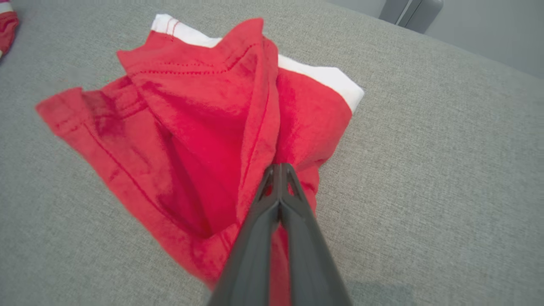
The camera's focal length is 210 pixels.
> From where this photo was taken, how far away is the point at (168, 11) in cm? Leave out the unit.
22.9
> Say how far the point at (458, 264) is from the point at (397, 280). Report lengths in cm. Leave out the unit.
4.7
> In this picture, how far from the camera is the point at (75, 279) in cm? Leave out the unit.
15.1
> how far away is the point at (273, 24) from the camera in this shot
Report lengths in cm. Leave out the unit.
22.2
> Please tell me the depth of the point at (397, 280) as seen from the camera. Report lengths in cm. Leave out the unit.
14.2
